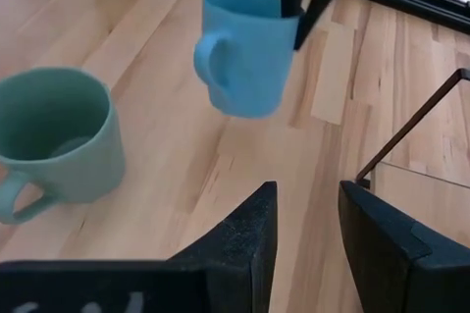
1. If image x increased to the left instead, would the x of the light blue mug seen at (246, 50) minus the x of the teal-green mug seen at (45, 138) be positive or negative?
Negative
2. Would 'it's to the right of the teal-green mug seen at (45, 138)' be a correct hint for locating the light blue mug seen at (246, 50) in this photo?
Yes
